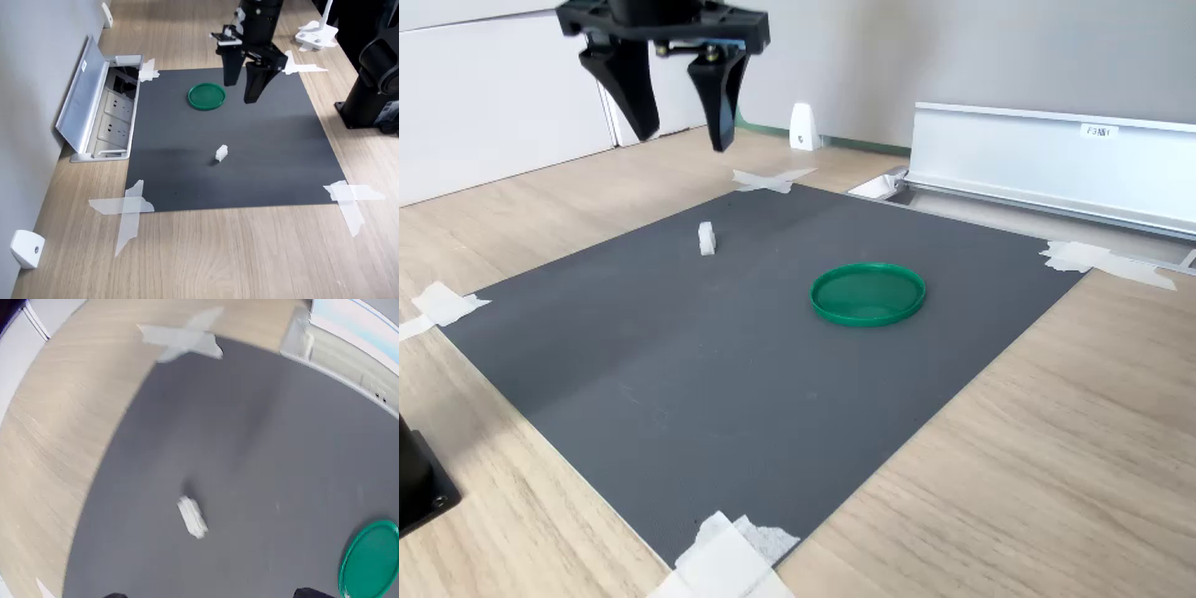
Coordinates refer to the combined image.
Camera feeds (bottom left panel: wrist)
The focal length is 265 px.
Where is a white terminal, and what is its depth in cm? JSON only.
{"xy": [192, 516], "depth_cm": 19.0}
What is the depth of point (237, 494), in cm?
21.0
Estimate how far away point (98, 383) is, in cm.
25.2
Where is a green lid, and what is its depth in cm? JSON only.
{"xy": [370, 563], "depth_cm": 18.0}
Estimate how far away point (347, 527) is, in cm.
19.4
